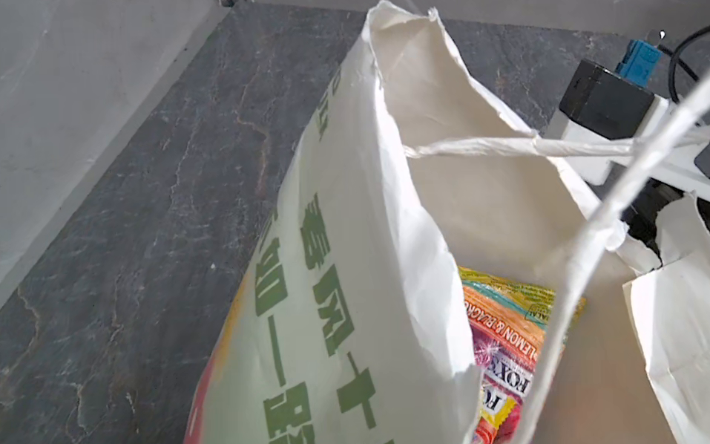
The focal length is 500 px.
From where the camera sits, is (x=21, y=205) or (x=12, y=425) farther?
(x=21, y=205)

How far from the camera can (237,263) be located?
464 mm

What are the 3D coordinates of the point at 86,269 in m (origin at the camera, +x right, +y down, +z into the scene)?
(-0.224, 0.039, 0.494)

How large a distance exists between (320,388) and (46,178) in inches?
20.40

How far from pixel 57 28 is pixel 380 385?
1.839ft

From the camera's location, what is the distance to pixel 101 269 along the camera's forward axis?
49.1 centimetres

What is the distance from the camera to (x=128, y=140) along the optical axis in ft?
1.941

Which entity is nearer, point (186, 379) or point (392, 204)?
point (392, 204)

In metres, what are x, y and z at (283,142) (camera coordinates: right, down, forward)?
(-0.066, -0.076, 0.543)

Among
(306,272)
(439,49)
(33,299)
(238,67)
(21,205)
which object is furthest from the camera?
(238,67)

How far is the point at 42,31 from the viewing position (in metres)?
0.540

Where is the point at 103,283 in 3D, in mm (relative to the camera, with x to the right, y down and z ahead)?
(-205, 50, 481)

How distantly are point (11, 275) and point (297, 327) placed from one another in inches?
18.23

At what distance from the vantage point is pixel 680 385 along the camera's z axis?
177 millimetres

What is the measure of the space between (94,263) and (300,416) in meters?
0.420

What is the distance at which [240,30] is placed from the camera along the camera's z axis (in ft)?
2.224

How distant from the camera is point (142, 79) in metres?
0.649

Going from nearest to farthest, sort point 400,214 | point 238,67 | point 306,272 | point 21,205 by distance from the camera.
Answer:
point 400,214
point 306,272
point 21,205
point 238,67

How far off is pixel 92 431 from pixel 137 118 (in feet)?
1.073

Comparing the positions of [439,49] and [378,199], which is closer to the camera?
[378,199]

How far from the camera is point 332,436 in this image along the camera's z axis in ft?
0.396

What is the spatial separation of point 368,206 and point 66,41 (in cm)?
53.8

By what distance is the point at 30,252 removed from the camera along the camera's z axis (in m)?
0.525
